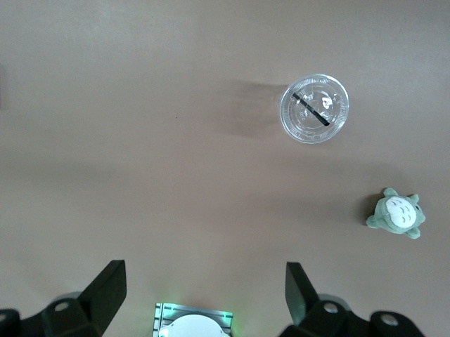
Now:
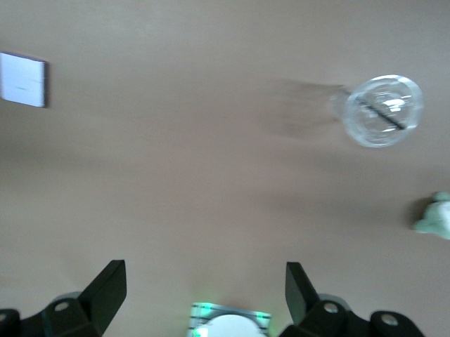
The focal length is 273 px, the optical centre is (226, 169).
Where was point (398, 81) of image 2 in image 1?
[326, 79]
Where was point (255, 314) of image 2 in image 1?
[218, 314]
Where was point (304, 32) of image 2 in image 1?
[249, 34]
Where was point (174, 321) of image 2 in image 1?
[137, 323]
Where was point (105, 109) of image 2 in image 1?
[58, 111]
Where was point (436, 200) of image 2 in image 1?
[384, 196]
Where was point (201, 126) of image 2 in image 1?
[154, 127]
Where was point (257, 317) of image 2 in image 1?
[220, 316]
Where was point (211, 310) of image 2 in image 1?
[175, 311]
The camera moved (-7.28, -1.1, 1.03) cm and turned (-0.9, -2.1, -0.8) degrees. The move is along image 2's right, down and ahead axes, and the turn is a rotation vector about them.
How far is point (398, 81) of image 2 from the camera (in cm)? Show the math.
In image 1: (326, 79)
Lens distortion: small
With the camera's turn undone = (326, 79) rotated by (0.9, 2.1, 0.8) degrees = (339, 74)
Shift in x = 339 − 398 = -59 px
Pixels from centre = 339 − 226 = 113 px
Depth = (focal length × move right − pixels from centre × move ahead) / shift = (273 × (-7.28) − 113 × 1.03) / (-59) = (-1987.44 − 116.39) / (-59) = -2103.83 / (-59) = 35.7 cm
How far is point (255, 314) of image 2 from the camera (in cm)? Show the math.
In image 1: (218, 314)
Lens distortion: small
With the camera's turn undone = (218, 314) rotated by (0.9, 2.1, 0.8) degrees = (226, 308)
Shift in x = 226 − 255 = -29 px
Pixels from centre = 226 − 226 = 0 px
Depth = (focal length × move right − pixels from centre × move ahead) / shift = (273 × (-7.28) − 0 × 1.03) / (-29) = (-1987.44 − 0) / (-29) = -1987.44 / (-29) = 68.5 cm
